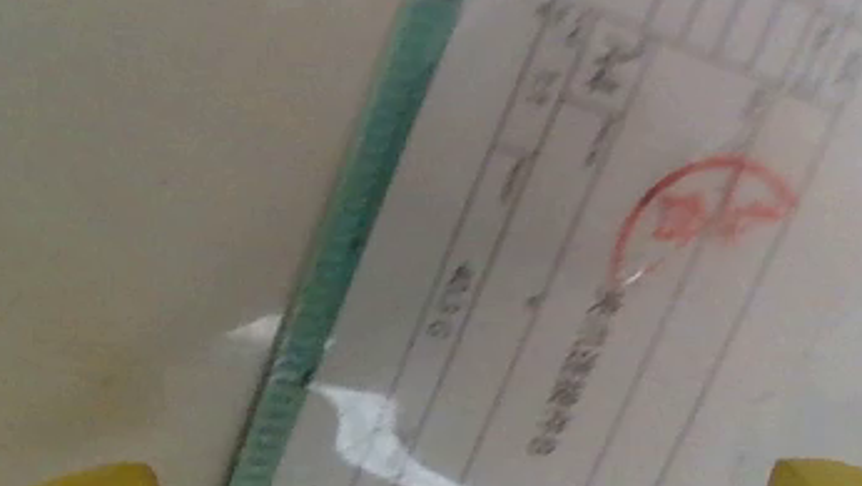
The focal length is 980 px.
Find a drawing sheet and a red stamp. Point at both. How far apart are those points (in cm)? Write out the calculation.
Drawing sheet: at (825, 140), depth ≈ 11.6 cm
Red stamp: at (721, 195), depth ≈ 11.5 cm
Gap across the image ≈ 1.4 cm
Depth gap = 11.6 − 11.5 = 0.1 cm
Straight-line distance = √(gap across the image² + depth gap²) = √(1.4² + 0.1²) = 1.4 cm
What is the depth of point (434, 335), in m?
0.111
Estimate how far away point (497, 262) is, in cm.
11.0
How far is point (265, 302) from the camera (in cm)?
10.4
